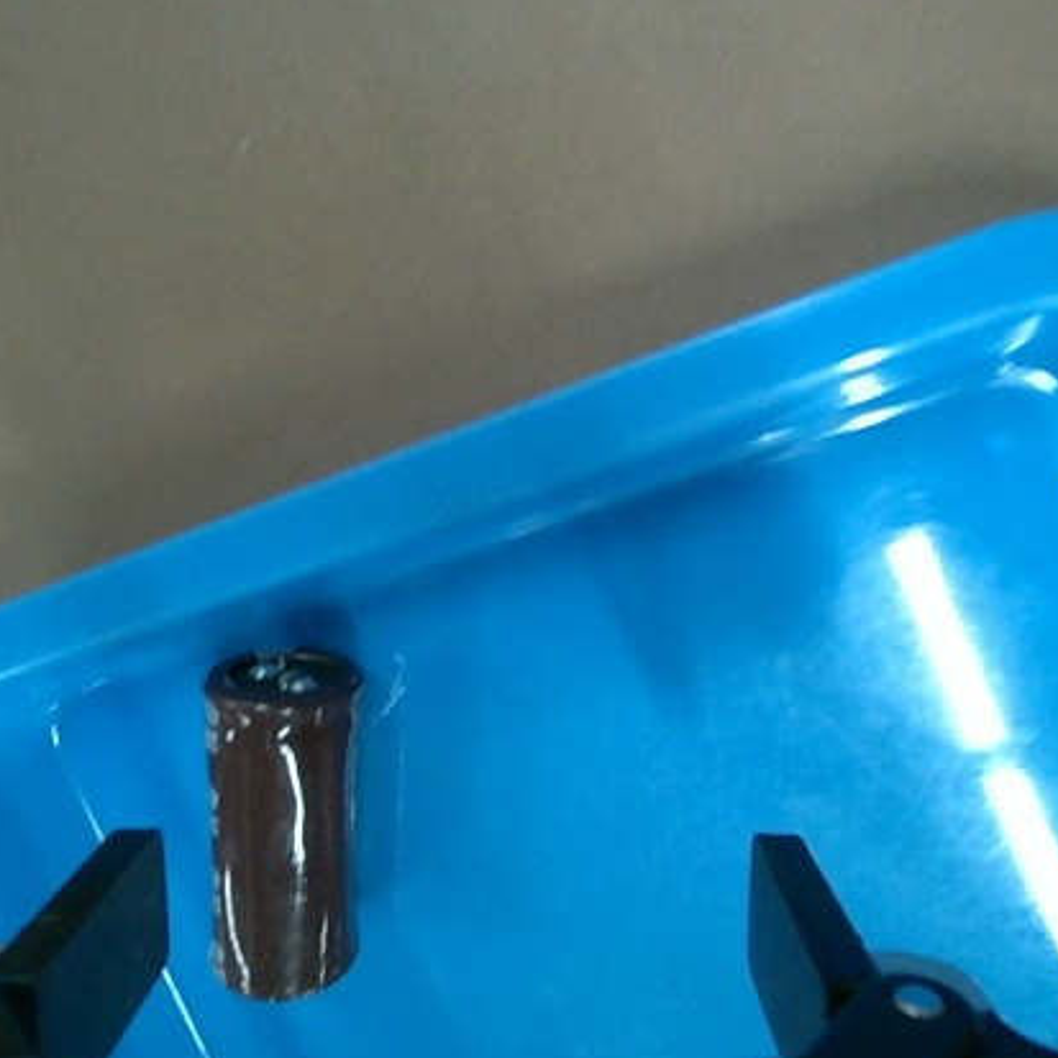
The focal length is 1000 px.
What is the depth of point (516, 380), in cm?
18.5
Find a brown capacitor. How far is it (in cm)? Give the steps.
Pixel: (283, 823)
Opposite edges: (284, 651), (284, 1000)
Apparent size = 1000 - 651 = 349 px
True size ≈ 6.6 cm
Distance = focal length * true size / apparent size = 1000 * 6.6 / 349 = 18.9 cm
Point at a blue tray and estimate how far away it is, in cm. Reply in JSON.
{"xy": [462, 439], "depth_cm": 15.5}
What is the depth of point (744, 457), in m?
0.179
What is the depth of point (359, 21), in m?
0.177
